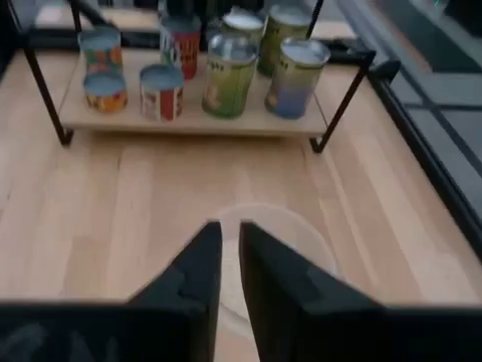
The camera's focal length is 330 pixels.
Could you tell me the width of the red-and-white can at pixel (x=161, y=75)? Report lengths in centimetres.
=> 6
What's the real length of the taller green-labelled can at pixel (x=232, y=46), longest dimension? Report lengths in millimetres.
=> 113
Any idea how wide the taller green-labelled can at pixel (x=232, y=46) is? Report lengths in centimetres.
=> 6
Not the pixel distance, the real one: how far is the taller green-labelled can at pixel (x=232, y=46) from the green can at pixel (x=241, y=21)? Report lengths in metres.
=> 0.08
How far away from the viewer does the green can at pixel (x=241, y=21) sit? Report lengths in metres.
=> 0.48
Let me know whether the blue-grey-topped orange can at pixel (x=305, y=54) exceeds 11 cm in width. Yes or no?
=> no
